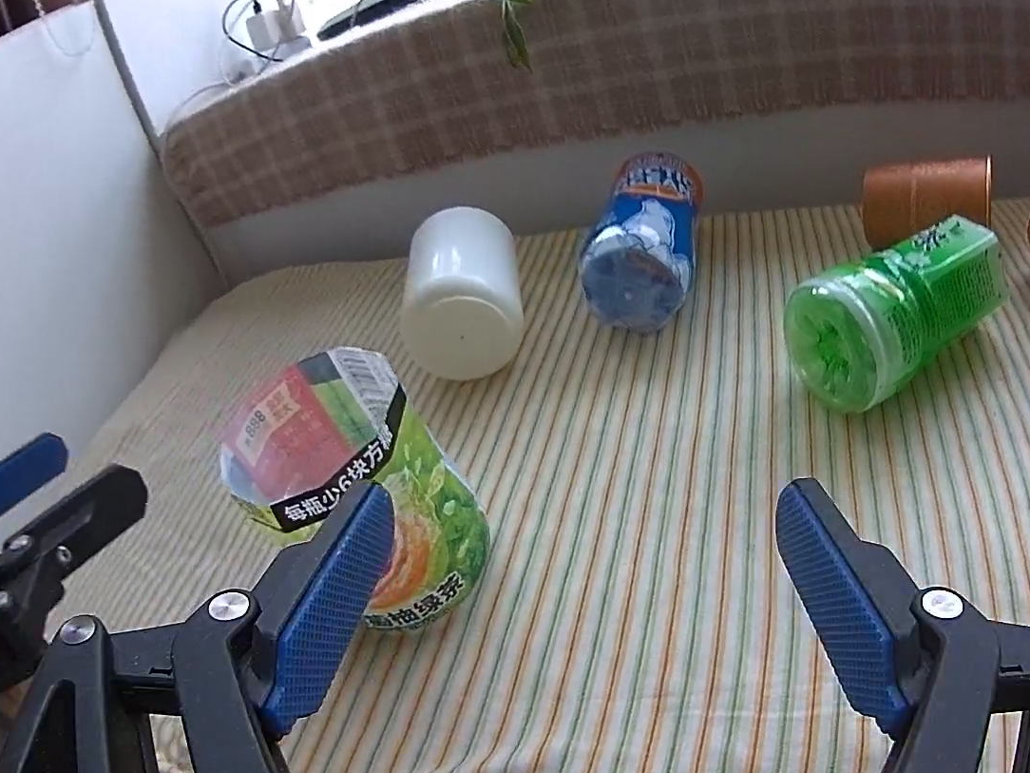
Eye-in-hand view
If the green bottle near x=872, y=320 tows the cup near x=461, y=303 behind it, which way is the pair heading in the image, right or left?
Options: right | left
Answer: right
To drag a cursor across this photo from the green bottle near x=872, y=320 to the cup near x=461, y=303, which way would you move the mouse, left or right?
Options: right | left
Answer: left
